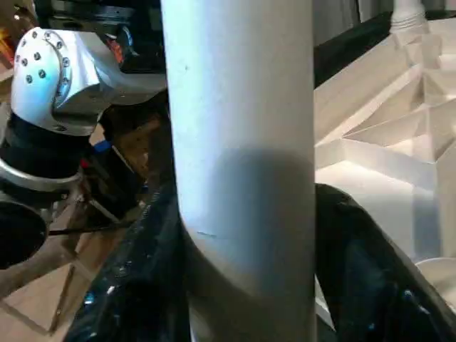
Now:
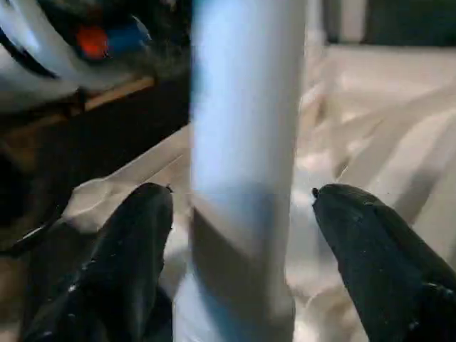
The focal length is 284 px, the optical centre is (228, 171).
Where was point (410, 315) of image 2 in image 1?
on the gripper
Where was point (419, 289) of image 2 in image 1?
on the gripper
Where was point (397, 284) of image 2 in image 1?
on the gripper
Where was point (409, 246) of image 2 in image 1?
on the gripper
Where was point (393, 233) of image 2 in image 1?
on the gripper
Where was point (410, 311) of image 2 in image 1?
on the gripper
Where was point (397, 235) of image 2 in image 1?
on the gripper
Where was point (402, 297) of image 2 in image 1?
on the gripper
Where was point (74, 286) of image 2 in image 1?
on the gripper
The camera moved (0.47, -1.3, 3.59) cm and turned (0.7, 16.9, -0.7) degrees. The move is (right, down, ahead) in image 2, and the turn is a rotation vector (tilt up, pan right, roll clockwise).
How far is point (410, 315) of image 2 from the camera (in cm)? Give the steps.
In image 1: it moves with the camera, so can't triangulate
Estimated depth ≈ 6.1 cm
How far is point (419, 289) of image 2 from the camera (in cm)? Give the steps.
In image 1: it moves with the camera, so can't triangulate
Estimated depth ≈ 6.0 cm
